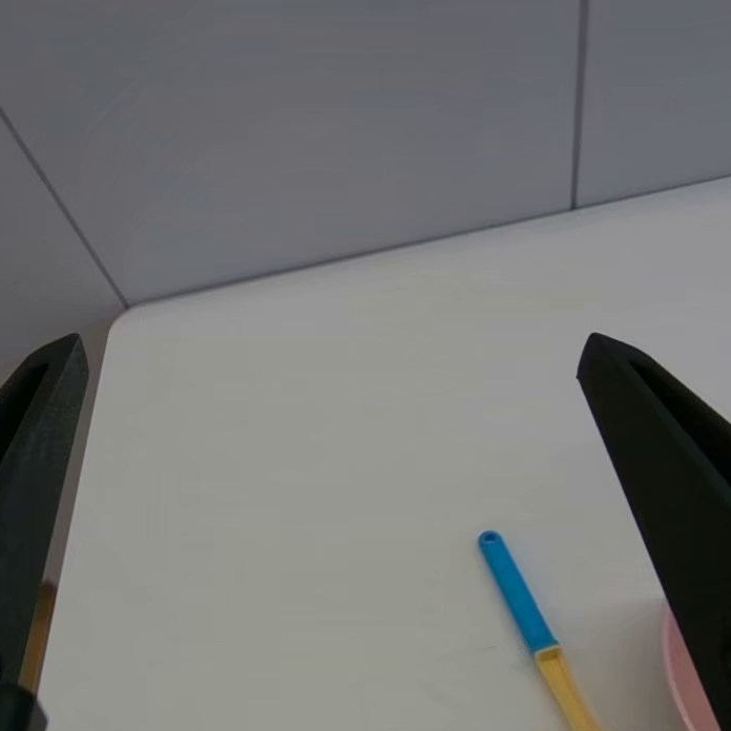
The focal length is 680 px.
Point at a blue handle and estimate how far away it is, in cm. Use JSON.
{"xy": [507, 576], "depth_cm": 38.3}
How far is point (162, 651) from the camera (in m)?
0.423
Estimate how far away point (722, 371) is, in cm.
43.6
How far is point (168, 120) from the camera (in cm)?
49.0
